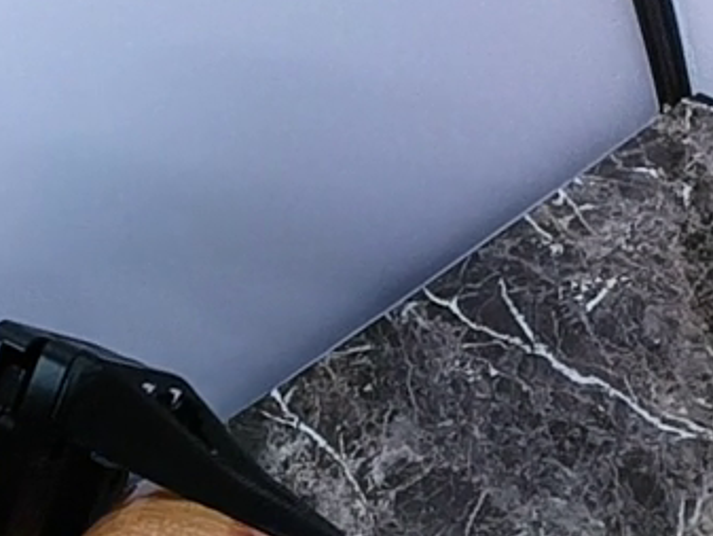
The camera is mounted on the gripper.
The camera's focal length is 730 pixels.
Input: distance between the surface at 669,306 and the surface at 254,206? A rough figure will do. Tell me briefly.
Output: It's about 340 millimetres.
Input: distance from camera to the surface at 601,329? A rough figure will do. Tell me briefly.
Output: Somewhere near 530 millimetres.
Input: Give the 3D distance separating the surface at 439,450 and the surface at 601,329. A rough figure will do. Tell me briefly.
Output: roughly 154 millimetres
